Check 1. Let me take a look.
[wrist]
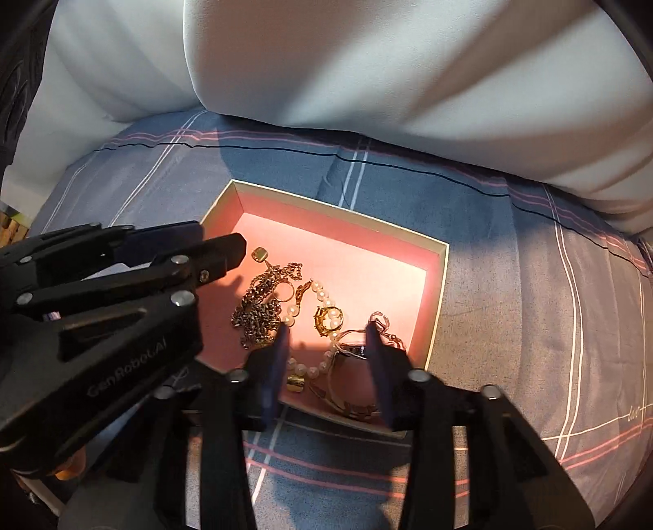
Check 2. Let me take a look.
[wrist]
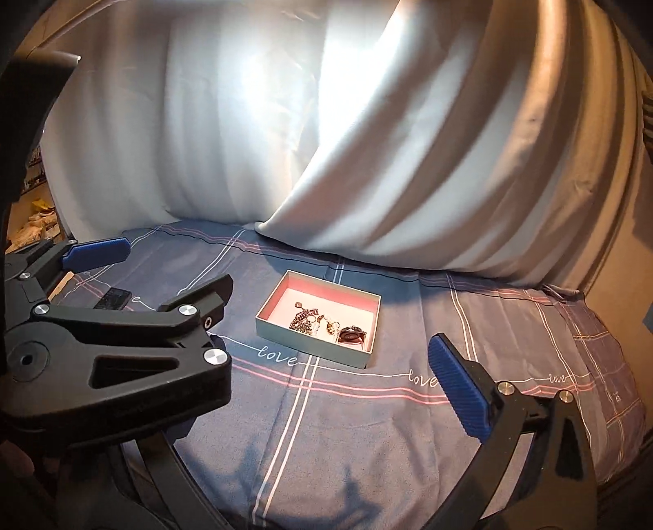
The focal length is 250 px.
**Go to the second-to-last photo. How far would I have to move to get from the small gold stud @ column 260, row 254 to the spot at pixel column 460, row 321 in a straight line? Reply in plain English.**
approx 19.3 cm

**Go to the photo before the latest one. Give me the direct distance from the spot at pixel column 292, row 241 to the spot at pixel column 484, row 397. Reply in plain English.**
Estimated: 20.2 cm.

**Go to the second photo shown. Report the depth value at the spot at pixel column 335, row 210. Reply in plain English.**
It's 47.9 cm away.

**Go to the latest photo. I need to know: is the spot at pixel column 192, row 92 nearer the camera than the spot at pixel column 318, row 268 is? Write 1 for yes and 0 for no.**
1

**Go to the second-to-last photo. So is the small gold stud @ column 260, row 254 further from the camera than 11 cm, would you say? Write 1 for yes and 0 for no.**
1

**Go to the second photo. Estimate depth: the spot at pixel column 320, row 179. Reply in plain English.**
Estimated at 39.8 cm.

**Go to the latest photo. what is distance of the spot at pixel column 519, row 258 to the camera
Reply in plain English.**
The depth is 54.4 cm.

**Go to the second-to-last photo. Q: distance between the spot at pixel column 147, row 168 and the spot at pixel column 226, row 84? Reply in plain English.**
Somewhere around 22.7 cm.

